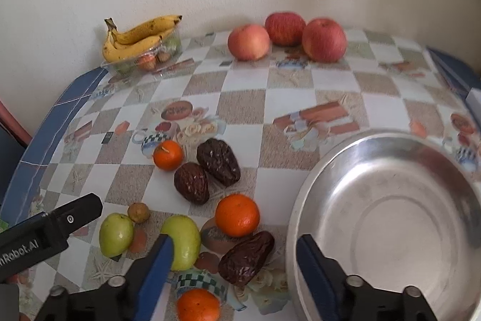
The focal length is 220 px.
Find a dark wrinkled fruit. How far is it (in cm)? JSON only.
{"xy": [217, 158], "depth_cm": 22.0}
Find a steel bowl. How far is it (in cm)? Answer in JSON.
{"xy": [386, 205], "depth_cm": 18.1}
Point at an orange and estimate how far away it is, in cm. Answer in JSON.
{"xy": [197, 305], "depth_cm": 15.3}
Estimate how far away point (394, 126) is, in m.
0.21
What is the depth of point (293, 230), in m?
0.16
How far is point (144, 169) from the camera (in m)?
0.27
